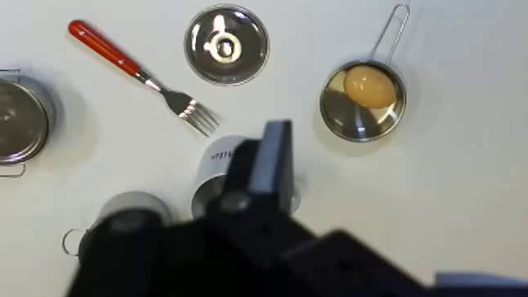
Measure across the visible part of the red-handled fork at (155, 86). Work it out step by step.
Actual size: about 19.1 cm
Edges: (68, 25), (214, 128)
Size in pixels = sqrt((214 - 68)^2 + (128 - 25)^2) = 179 px
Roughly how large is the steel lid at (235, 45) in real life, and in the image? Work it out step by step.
Actual size: about 9.2 cm
Edges: (184, 45), (268, 45)
Size in pixels = 268 - 184 = 84 px
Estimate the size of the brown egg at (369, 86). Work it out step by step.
Actual size: about 5.6 cm
Edges: (344, 86), (394, 86)
Size in pixels = 394 - 344 = 50 px
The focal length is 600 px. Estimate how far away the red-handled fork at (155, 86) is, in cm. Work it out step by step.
Distance = focal length * actual size / size in pixels = 600 * 19.1 / 179 = 64.0 cm
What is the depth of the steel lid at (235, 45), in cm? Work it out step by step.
Distance = focal length * actual size / size in pixels = 600 * 9.2 / 84 = 65.7 cm
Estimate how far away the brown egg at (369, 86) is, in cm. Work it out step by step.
Distance = focal length * actual size / size in pixels = 600 * 5.6 / 50 = 67.2 cm
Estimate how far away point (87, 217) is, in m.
0.714
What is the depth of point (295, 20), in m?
0.661
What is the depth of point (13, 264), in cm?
72.6
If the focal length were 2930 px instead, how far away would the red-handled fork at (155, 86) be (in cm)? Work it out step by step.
Distance = focal length * actual size / size in pixels = 2930 * 19.1 / 179 = 312.6 cm
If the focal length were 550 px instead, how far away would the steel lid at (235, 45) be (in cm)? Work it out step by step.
Distance = focal length * actual size / size in pixels = 550 * 9.2 / 84 = 60.2 cm
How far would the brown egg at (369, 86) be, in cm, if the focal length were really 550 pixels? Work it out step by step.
Distance = focal length * actual size / size in pixels = 550 * 5.6 / 50 = 61.6 cm
